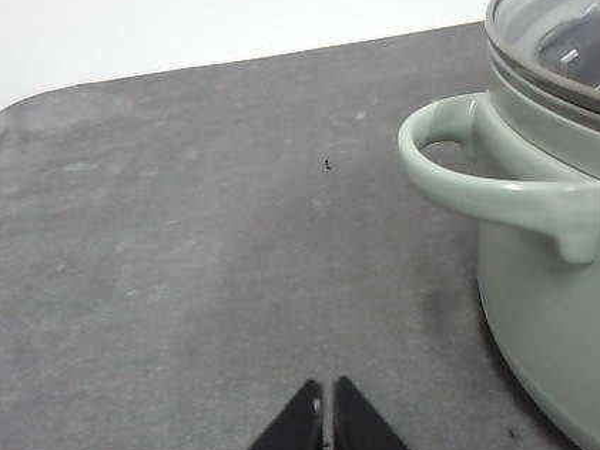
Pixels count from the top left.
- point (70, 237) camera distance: 455 mm.
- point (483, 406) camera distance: 263 mm.
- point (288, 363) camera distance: 307 mm.
